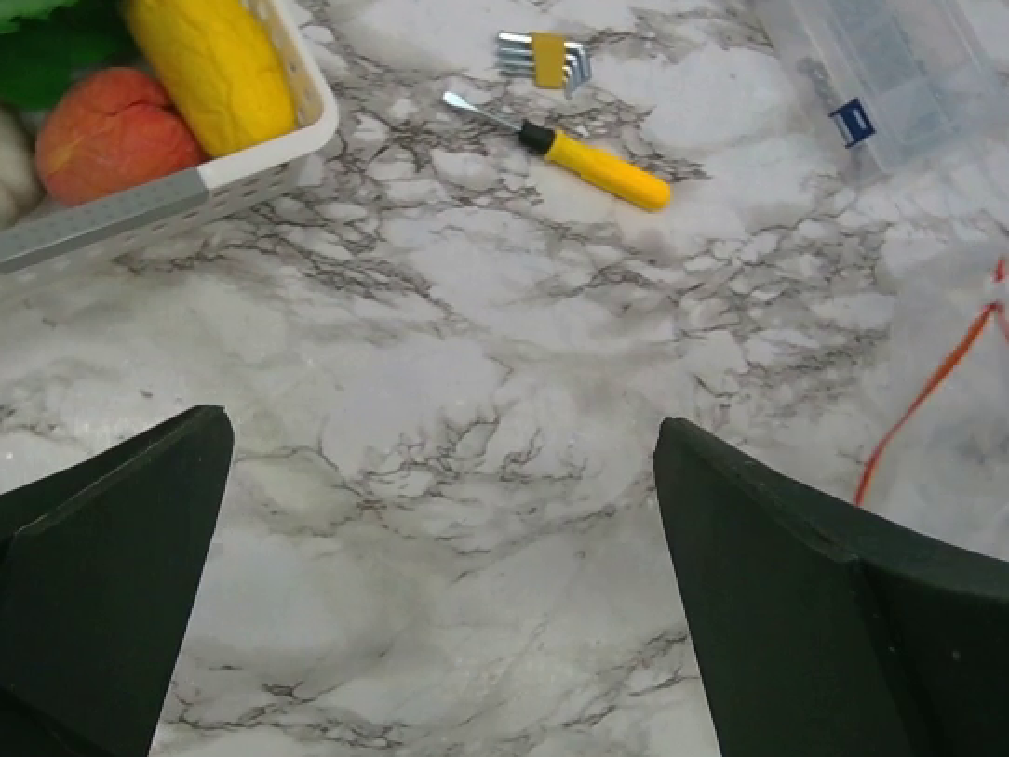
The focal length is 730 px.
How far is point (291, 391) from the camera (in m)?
0.36
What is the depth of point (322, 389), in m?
0.36
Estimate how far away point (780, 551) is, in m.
0.09
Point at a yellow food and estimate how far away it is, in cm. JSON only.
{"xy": [211, 54], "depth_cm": 29.8}
